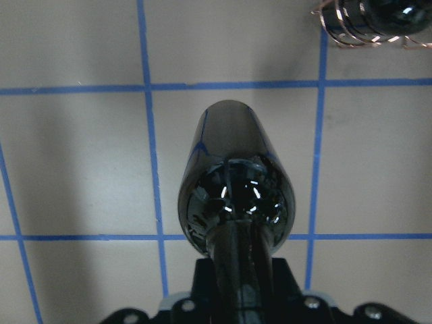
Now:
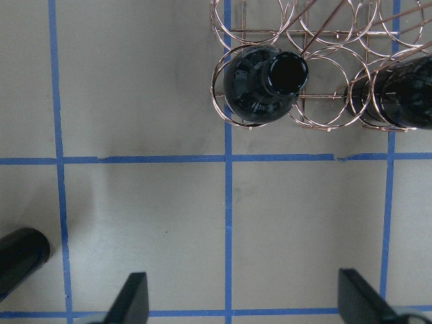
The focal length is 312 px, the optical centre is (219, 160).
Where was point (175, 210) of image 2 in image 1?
hidden
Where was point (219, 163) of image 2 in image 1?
[311, 89]
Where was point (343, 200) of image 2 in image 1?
out of view
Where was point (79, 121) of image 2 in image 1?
[167, 46]
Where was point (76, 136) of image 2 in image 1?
[164, 61]
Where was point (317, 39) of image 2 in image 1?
out of view
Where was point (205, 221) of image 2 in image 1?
[294, 148]
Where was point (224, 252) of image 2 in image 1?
[311, 179]
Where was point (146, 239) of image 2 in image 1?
hidden
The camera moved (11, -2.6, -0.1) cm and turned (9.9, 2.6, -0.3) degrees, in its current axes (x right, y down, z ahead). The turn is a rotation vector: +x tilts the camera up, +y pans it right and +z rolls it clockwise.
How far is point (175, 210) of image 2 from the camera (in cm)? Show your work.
Same point in image 1: hidden, so can't triangulate
Depth ~ 46.1 cm
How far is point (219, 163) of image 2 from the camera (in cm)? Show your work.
Same point in image 1: (311, 89)
Lens distortion: small
With the camera's turn undone = (311, 89) rotated by (-9.9, -2.6, 0.3) degrees = (294, 145)
Disparity in x = 294 - 219 = 75 px
Pixels from centre = 294 - 219 = 75 px
Depth = (focal length * move right - pixels from centre * move ahead) / disparity = (312 * 11 - 75 * (-0.1)) / 75 = (3432 - (-7.5)) / 75 = 3439.5 / 75 = 45.9 cm
